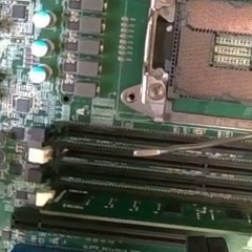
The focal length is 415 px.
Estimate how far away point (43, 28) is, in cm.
20.4
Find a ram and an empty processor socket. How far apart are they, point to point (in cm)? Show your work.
Ram: at (192, 213), depth ≈ 19.6 cm
Empty processor socket: at (234, 48), depth ≈ 20.2 cm
Gap across the image ≈ 8.1 cm
Depth gap = 20.2 − 19.6 = 0.6 cm
Total distance = √(gap across the image² + depth gap²) = √(8.1² + 0.6²) = 8.1 cm
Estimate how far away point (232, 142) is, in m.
0.207
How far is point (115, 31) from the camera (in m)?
0.203
